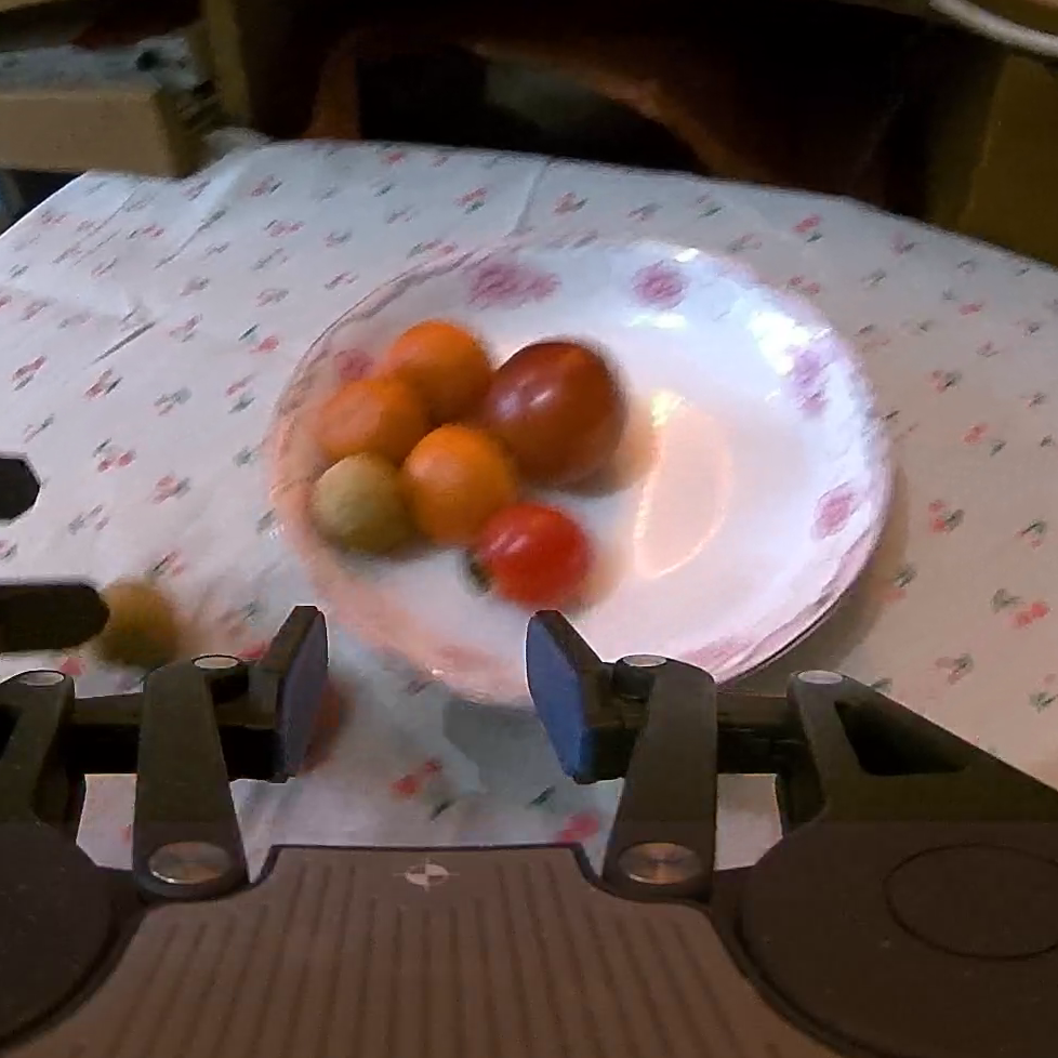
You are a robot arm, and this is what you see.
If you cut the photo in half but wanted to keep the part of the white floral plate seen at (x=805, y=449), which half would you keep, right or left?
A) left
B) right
B) right
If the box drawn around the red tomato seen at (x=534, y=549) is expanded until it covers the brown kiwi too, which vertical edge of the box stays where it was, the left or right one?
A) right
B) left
A) right
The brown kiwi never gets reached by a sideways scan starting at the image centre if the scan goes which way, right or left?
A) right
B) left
A) right
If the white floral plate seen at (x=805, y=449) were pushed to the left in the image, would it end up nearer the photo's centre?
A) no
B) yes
B) yes
